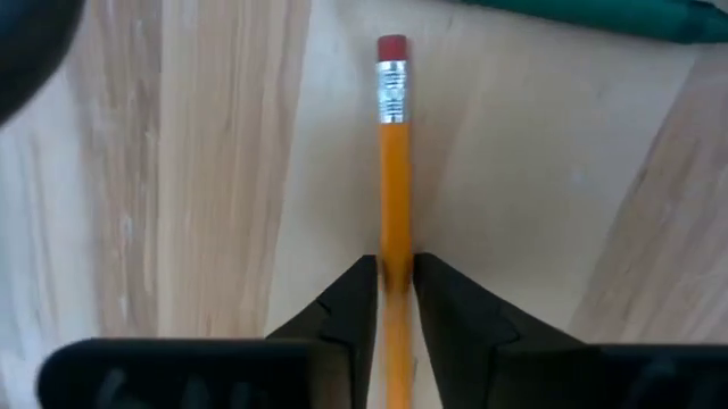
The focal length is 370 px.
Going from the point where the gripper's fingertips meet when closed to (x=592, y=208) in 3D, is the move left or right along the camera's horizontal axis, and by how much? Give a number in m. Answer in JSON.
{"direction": "right", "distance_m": 0.039}

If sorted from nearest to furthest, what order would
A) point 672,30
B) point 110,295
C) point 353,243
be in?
point 672,30 < point 353,243 < point 110,295

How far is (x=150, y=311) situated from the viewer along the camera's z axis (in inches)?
4.76

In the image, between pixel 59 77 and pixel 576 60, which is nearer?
pixel 576 60

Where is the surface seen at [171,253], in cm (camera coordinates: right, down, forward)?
(-5.9, 1.4, 11.0)

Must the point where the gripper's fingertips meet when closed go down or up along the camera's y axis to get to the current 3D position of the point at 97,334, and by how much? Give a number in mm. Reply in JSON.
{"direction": "down", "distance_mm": 27}

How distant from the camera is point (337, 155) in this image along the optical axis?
0.083m

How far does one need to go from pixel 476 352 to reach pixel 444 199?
3.2cm

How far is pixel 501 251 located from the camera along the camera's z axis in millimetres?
84

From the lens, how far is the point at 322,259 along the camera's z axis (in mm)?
94

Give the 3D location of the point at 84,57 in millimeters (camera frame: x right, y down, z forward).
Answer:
(-70, -37, 90)

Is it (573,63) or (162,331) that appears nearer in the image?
(573,63)

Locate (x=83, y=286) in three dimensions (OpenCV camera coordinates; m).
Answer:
(-0.096, 0.027, 0.124)

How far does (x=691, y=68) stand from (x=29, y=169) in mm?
168

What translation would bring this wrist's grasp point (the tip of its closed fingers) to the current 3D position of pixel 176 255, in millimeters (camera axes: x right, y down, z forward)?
(-67, -5, 0)

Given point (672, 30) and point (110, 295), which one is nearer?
point (672, 30)

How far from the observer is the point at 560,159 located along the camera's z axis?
7.6cm

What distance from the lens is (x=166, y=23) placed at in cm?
8.6

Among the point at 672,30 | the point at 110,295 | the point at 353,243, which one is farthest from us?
the point at 110,295

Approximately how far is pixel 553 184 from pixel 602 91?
0.79 inches

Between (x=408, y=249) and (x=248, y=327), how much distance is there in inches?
2.35

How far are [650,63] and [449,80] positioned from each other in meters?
0.037

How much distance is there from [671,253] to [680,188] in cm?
1.4

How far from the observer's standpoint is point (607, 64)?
2.74 inches

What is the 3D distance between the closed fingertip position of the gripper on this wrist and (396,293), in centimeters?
1.9

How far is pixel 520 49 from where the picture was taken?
0.071 m

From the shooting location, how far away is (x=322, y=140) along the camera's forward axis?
83mm
